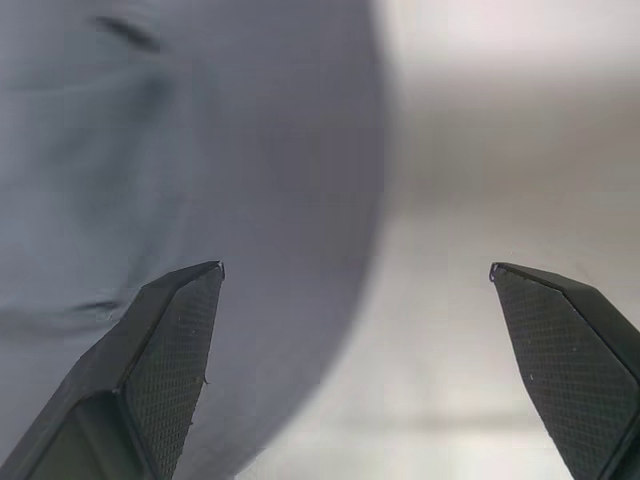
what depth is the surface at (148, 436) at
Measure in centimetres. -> 6.2
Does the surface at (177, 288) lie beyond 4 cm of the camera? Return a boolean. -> true
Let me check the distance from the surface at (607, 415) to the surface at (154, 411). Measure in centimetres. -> 7.4
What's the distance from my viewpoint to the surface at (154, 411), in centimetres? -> 6.4
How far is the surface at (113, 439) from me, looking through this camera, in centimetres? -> 5.7
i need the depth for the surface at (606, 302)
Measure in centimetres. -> 7.3
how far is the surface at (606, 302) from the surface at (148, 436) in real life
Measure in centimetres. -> 8.4
